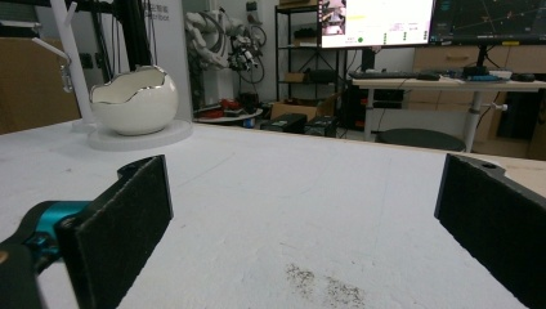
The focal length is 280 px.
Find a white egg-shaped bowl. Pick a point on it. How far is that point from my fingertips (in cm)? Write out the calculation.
Where the fingertips would meet: at (294, 170), depth ~ 11.2 cm
White egg-shaped bowl: at (135, 101), depth ~ 40.8 cm
Forward = object depth - fingertip depth = 40.8 - 11.2 = 29.6 cm
Right of the fingertips ~ -20.9 cm
Down from the fingertips ~ -8.4 cm
Total distance = sqrt(forward**2 + right**2 + down**2) = sqrt(29.6**2 + (-20.9)**2 + (-8.4)**2) = 37.2 cm
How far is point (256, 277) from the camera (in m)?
0.174
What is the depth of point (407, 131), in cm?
117.3
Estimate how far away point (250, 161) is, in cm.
36.3
